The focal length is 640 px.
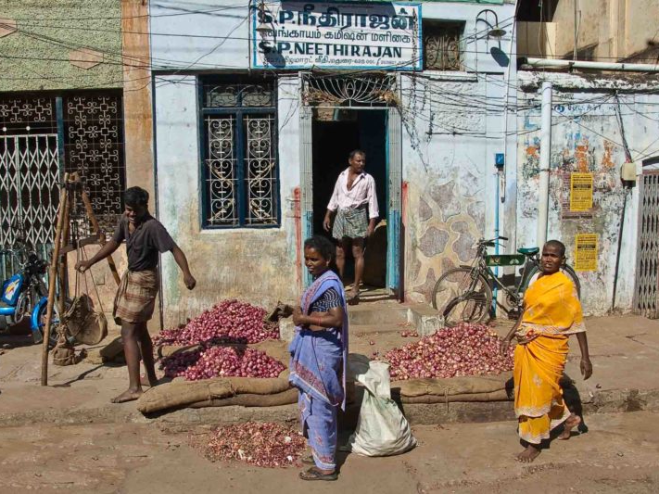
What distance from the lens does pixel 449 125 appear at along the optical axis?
8.63 meters

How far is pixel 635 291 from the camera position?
30.1 ft

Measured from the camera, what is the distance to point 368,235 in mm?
8019

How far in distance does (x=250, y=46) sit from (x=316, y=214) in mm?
4036

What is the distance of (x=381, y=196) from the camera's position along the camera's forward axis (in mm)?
10077

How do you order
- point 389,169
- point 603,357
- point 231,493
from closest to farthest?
point 231,493
point 603,357
point 389,169

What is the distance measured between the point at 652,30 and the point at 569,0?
304cm

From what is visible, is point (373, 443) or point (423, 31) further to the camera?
point (423, 31)

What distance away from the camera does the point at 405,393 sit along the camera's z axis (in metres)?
5.46

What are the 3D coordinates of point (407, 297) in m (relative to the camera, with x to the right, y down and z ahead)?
(1.06, 0.68, 8.63)

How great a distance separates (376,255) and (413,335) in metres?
1.93

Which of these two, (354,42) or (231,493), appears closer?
(231,493)

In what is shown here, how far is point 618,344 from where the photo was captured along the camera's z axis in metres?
7.76

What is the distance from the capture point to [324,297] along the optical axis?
4.32m

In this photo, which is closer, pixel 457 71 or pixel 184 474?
pixel 184 474

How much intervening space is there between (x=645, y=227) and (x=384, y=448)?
20.5 feet

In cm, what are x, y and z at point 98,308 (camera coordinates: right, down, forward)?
(-298, 79, 826)

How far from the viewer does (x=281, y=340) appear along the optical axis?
24.2ft

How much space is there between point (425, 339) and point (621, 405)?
1.94 meters

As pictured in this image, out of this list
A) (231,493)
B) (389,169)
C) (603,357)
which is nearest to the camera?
(231,493)

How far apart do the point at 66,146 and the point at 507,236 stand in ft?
19.8

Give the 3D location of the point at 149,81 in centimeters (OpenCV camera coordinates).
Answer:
(-226, -209, 803)

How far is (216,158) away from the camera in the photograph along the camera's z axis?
27.4 feet
